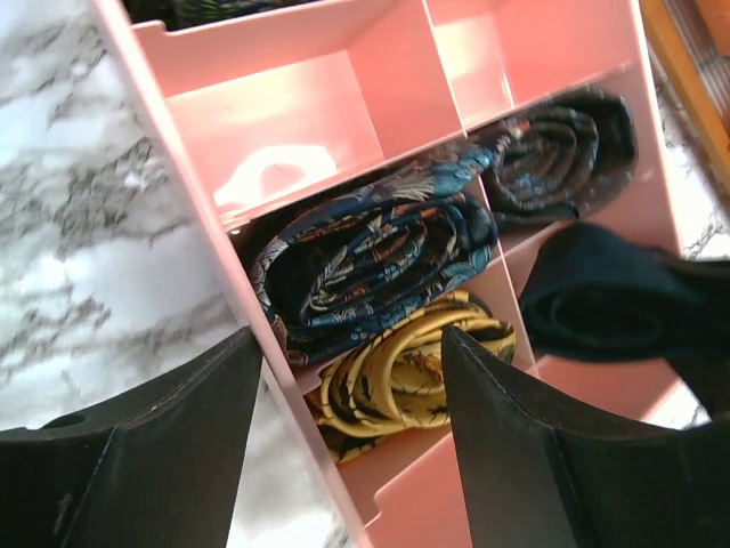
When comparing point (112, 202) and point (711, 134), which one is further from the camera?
point (711, 134)

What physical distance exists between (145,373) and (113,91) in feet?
0.395

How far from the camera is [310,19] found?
0.181 meters

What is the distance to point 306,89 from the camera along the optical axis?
0.725 feet

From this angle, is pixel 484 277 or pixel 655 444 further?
pixel 484 277

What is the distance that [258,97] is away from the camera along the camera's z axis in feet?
0.690

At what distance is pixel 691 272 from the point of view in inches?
7.50

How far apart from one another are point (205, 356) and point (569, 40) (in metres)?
0.258

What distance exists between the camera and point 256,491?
8.87 inches

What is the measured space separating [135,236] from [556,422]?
18.2cm

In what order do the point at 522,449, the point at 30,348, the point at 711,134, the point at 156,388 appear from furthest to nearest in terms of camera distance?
the point at 711,134, the point at 30,348, the point at 156,388, the point at 522,449

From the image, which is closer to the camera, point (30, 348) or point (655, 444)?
point (655, 444)

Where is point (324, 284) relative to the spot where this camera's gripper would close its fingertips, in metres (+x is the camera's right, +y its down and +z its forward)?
(-0.009, -0.017, 0.005)

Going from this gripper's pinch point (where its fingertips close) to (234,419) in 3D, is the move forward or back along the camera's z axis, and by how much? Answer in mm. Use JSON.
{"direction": "back", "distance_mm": 31}

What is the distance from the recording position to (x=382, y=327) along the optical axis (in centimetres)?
16.2

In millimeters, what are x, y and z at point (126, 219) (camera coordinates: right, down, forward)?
(-103, -25, 189)

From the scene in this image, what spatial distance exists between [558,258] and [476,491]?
147 mm

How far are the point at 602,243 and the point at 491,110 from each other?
0.112 meters

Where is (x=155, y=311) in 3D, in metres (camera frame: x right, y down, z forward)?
(-0.094, 0.014, 0.197)

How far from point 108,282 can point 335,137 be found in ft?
0.414

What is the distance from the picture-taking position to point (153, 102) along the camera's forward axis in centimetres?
11.3

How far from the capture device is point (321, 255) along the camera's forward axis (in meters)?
0.154

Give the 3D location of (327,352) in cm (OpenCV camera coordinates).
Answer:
(-1.4, 2.5, 15.5)

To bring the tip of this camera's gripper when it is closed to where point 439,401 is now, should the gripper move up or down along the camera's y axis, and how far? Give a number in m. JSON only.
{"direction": "down", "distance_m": 0.029}

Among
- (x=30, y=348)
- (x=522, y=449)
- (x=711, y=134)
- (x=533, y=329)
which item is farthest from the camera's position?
(x=711, y=134)

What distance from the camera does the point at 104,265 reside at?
0.186m

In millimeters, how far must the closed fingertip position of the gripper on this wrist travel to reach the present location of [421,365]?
42
